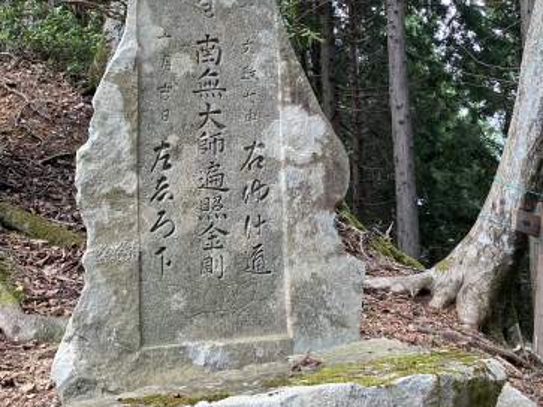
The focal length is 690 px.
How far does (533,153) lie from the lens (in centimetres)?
697

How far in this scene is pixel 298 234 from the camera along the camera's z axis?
390cm

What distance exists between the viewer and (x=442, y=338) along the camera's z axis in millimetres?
6233

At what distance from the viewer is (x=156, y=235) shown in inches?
146

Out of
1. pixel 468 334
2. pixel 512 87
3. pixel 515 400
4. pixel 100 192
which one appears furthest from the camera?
pixel 512 87

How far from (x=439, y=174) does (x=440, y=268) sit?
10293 mm

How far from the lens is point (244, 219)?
385cm

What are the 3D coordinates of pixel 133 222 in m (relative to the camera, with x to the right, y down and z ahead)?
(-0.73, 0.10, 3.65)

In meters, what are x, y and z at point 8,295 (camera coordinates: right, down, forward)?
(-1.88, 0.66, 4.84)

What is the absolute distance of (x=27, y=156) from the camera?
7.46 meters

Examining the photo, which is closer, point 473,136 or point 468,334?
point 468,334

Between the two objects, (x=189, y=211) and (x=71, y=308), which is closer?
(x=189, y=211)

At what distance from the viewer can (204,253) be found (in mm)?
3774

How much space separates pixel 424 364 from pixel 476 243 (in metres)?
3.87

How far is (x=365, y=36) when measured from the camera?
16.2 metres

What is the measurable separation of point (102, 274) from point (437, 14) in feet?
45.6

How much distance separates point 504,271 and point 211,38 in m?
4.44

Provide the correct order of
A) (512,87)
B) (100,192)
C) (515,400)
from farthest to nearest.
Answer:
1. (512,87)
2. (515,400)
3. (100,192)

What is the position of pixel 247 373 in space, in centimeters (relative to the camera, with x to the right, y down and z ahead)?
(-13, 87, 360)

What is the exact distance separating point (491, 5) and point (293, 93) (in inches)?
481

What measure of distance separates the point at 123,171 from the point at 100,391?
114 cm

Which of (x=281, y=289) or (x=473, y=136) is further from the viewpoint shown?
(x=473, y=136)

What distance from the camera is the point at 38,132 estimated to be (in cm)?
806
